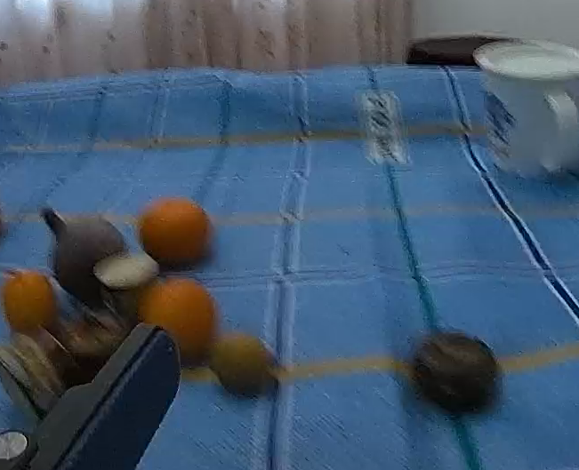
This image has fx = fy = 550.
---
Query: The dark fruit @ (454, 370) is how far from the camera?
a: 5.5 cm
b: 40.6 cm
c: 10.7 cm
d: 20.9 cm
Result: d
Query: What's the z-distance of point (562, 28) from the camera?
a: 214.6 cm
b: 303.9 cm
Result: a
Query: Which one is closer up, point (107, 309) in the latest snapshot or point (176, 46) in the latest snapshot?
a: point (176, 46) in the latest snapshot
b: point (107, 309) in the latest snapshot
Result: b
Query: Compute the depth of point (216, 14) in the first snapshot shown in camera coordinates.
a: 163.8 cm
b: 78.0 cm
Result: a
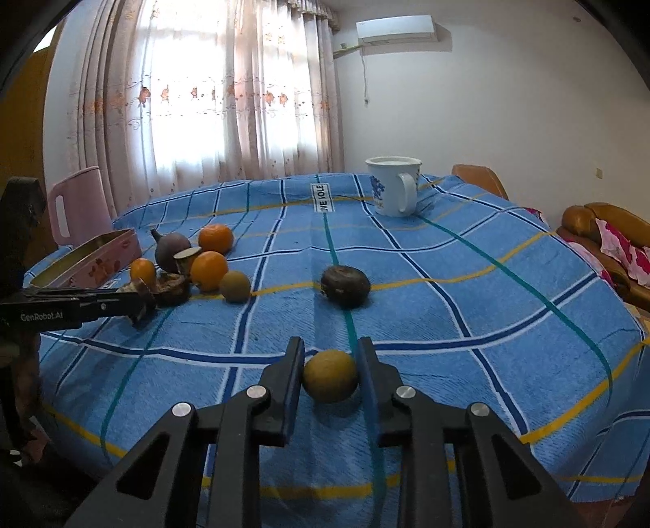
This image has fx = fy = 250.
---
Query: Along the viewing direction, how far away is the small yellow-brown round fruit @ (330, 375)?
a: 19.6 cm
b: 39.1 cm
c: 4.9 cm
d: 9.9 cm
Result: d
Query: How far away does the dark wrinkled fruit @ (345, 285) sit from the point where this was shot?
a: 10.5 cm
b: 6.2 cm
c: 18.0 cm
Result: c
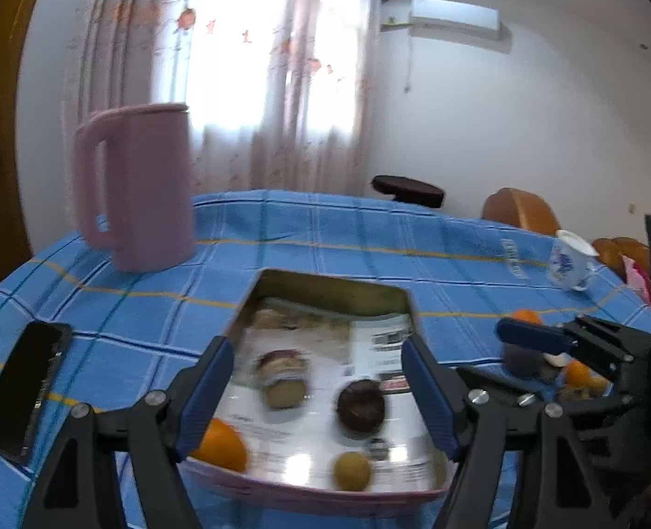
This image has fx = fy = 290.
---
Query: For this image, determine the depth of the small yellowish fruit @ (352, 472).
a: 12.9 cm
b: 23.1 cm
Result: a
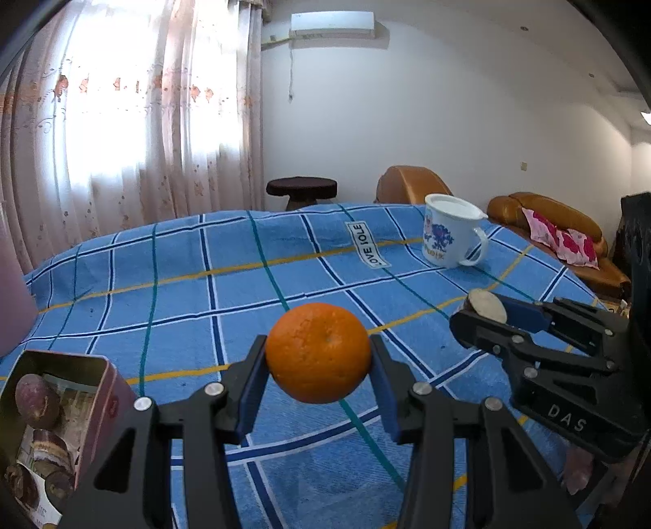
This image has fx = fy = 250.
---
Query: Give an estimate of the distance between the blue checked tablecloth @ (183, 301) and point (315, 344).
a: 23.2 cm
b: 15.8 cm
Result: a
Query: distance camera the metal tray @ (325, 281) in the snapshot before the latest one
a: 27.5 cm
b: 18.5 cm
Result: a
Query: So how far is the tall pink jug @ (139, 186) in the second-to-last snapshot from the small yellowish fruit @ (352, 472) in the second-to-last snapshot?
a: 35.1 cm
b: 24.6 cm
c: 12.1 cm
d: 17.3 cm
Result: a
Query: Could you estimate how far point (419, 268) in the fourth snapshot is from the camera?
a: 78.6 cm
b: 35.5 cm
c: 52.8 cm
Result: b
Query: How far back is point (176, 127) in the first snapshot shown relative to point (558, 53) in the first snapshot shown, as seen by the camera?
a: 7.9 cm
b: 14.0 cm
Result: b
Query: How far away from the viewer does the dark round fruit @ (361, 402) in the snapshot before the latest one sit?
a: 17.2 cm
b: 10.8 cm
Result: a
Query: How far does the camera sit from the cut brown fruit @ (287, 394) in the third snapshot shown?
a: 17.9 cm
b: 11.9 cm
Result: a
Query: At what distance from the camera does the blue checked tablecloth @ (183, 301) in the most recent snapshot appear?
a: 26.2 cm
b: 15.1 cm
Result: a
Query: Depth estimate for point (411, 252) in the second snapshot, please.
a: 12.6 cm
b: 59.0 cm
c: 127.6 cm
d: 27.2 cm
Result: d
